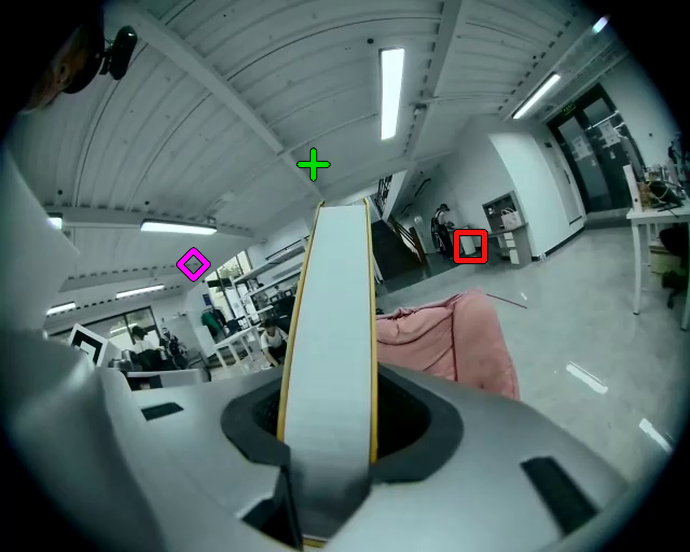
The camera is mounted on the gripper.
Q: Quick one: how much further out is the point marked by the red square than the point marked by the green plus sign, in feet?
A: 3.6 feet
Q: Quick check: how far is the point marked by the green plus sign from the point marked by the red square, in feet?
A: 12.7 feet
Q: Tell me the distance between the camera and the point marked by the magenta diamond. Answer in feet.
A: 10.1 feet
